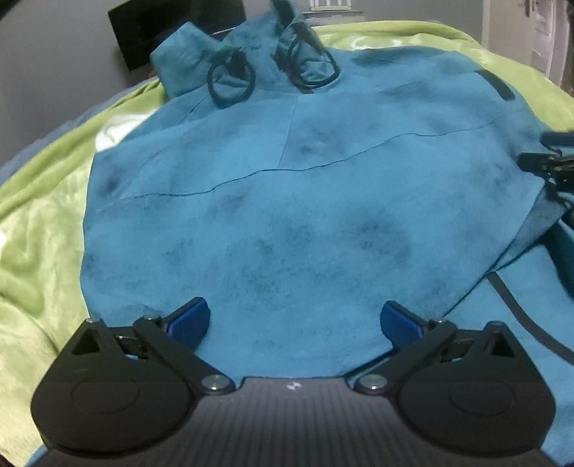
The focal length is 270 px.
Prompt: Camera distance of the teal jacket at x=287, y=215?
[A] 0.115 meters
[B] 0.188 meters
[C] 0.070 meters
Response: B

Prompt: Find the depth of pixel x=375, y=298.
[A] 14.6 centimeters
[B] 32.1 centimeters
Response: A

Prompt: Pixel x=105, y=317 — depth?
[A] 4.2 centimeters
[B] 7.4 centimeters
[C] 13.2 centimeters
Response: C

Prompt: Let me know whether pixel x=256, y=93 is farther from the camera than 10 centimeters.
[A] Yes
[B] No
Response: A

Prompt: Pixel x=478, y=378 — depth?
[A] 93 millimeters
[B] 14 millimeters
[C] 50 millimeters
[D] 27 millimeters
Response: C

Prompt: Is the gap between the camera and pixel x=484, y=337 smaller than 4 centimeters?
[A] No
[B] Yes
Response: A

